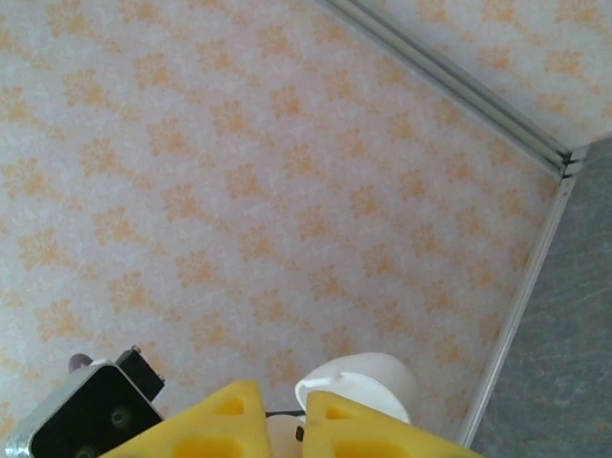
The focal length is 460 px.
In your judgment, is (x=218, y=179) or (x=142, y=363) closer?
(x=142, y=363)

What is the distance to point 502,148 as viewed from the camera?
0.825 metres

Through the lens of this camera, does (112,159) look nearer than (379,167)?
Yes

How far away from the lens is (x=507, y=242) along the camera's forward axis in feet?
2.670

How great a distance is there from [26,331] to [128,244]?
0.166m

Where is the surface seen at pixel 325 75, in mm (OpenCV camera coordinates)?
(31, -242, 726)

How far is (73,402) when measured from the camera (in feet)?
0.526

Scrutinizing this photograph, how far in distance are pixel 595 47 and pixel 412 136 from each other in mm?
269

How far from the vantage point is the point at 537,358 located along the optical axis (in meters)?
0.640

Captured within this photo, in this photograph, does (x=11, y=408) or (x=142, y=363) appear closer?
(x=142, y=363)

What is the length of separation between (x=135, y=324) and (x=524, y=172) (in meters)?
0.705

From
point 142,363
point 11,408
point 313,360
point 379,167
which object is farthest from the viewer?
point 379,167

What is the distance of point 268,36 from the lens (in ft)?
2.299

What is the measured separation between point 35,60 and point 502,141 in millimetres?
748

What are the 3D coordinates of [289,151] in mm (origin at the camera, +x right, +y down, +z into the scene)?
(-25, -118, 698)

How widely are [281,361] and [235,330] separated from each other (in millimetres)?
84

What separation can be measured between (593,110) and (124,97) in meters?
0.703

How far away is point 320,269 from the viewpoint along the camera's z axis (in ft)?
2.298

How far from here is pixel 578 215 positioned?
70.9 centimetres

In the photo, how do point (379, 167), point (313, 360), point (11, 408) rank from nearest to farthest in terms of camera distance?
point (11, 408)
point (313, 360)
point (379, 167)

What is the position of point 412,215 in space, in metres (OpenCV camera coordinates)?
(0.174, -0.022, 0.758)

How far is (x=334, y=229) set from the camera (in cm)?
71.3

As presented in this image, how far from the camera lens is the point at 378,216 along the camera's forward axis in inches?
29.08
